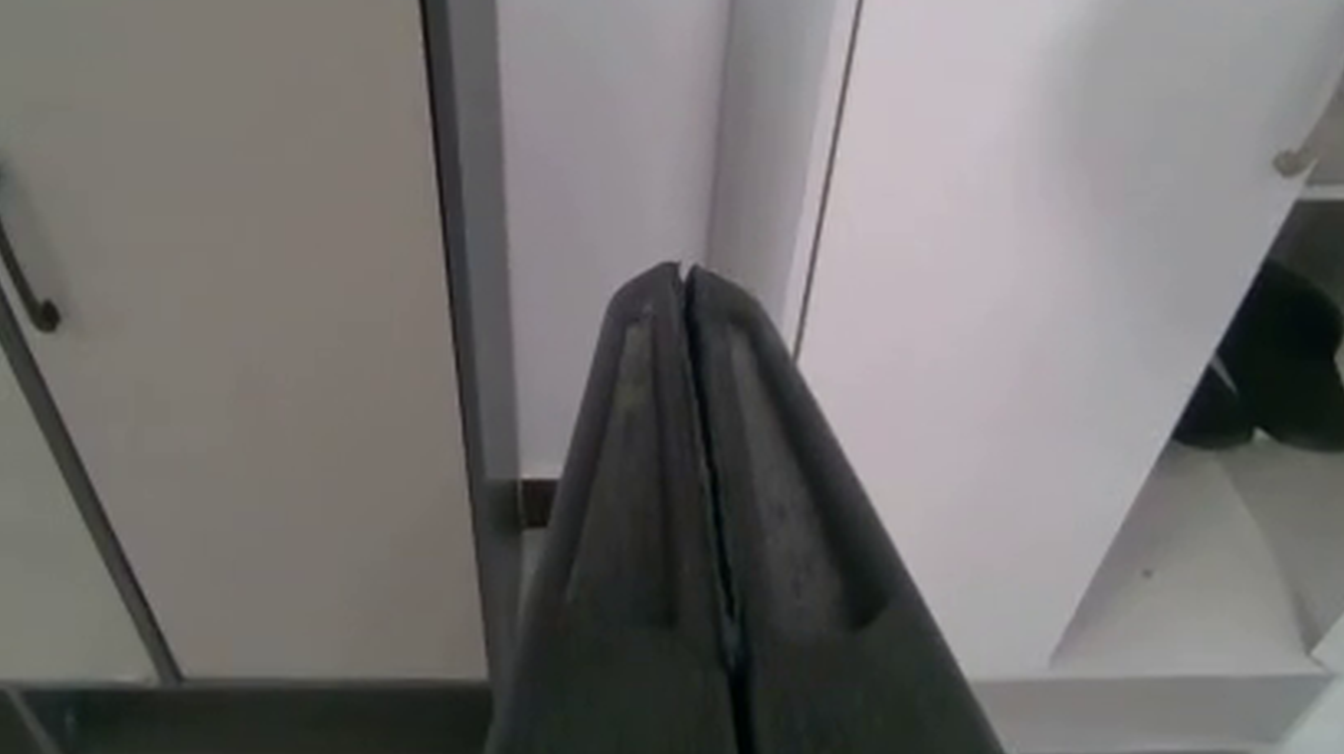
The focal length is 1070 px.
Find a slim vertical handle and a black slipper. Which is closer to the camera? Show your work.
Slim vertical handle: pixel (1296, 158), depth ~ 52.9 cm
Black slipper: pixel (1280, 339), depth ~ 81.2 cm
Comparison: 52.9 < 81.2
Answer: slim vertical handle
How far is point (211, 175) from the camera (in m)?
0.533
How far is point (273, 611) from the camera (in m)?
0.782
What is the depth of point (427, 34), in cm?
49.4
